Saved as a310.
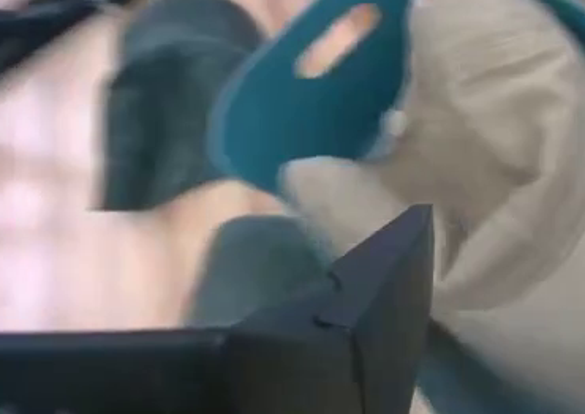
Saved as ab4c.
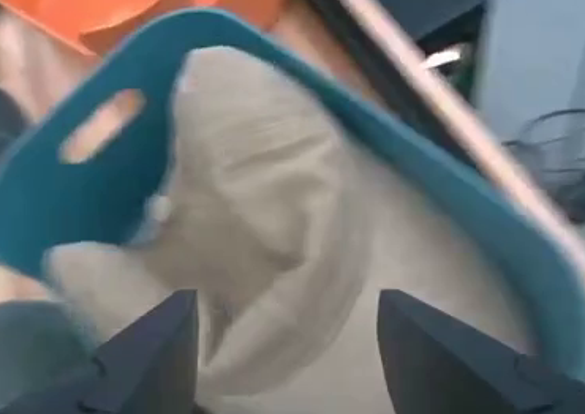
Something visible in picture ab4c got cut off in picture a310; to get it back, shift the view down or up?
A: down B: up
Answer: B
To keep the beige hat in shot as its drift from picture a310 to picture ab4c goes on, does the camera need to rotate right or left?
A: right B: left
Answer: B
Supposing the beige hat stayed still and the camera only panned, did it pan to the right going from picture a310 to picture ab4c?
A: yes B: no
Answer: A
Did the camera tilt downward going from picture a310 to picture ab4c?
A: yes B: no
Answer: B
